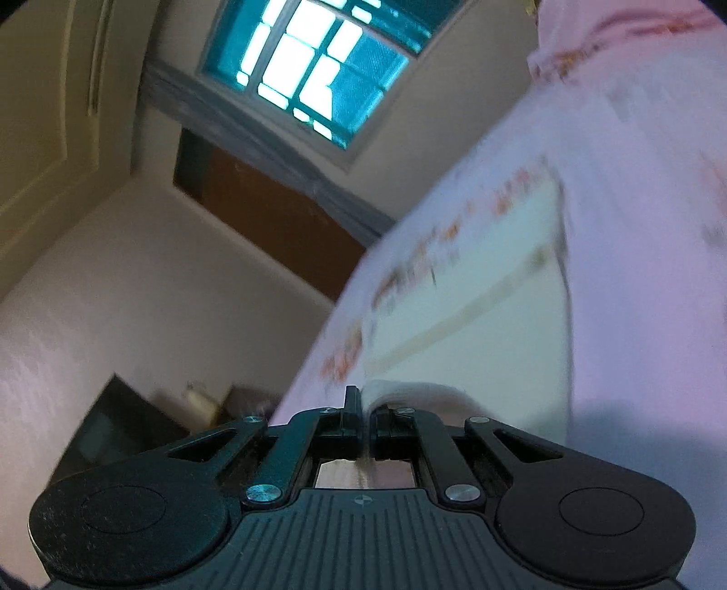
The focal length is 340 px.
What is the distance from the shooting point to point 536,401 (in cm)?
22.0

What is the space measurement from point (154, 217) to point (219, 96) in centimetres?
125.1

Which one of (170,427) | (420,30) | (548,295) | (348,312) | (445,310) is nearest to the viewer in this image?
(548,295)

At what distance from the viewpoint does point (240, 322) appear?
252.4cm

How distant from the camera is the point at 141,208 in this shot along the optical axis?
8.019 feet

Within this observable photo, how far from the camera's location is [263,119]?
6.307 ft

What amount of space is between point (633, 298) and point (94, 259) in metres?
3.064

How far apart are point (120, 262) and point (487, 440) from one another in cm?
293.8

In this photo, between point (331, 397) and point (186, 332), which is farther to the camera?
point (186, 332)

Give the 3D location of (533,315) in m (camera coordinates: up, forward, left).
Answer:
(0.000, 0.281, -0.152)

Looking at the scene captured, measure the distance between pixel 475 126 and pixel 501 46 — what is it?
1.569 feet

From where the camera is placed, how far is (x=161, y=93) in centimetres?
175.9

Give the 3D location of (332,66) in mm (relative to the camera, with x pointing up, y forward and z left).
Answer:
(1474, 1603, 191)

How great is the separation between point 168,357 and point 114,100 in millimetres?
2023

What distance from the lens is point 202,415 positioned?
1.910m

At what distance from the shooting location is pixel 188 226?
103.49 inches

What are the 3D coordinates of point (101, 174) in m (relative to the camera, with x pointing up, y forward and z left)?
(1.195, 2.048, 2.244)

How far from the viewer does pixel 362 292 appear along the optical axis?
3.619ft

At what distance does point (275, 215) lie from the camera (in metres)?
2.476

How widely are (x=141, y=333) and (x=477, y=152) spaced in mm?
2382

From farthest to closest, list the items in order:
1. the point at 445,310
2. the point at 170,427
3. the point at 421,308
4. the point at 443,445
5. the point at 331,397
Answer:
the point at 170,427 > the point at 331,397 > the point at 421,308 > the point at 445,310 > the point at 443,445

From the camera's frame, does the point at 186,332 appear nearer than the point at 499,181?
No

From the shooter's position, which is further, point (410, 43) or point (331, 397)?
point (410, 43)
